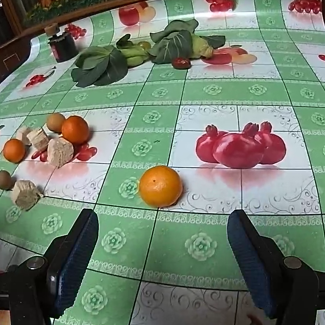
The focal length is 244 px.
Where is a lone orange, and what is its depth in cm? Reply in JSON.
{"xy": [160, 186], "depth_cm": 18.1}
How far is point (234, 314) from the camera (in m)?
0.12
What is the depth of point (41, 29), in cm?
119.6
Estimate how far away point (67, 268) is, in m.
0.07
